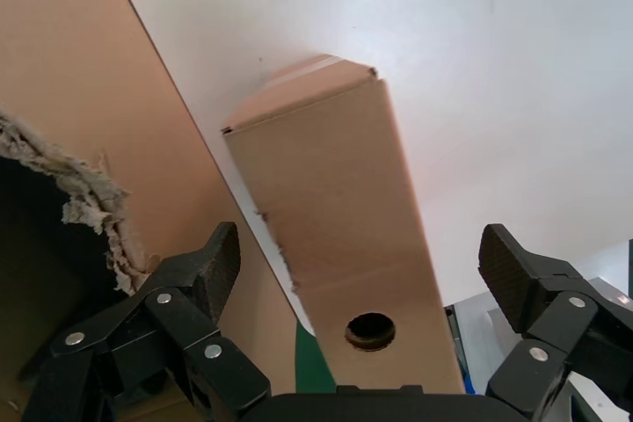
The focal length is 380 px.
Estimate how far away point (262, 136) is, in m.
0.111
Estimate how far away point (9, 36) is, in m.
0.149
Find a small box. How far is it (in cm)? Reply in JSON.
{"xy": [342, 221], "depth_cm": 12.6}
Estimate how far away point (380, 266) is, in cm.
13.5
